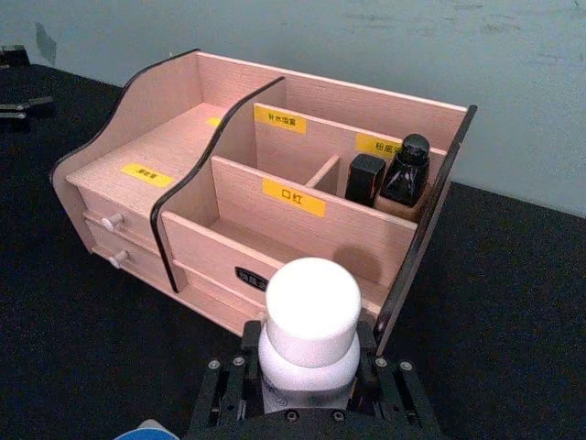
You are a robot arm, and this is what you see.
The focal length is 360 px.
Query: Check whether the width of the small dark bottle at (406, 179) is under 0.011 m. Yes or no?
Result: No.
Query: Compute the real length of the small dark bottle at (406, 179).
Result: 0.042 m.
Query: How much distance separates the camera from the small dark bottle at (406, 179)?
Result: 0.224 m.
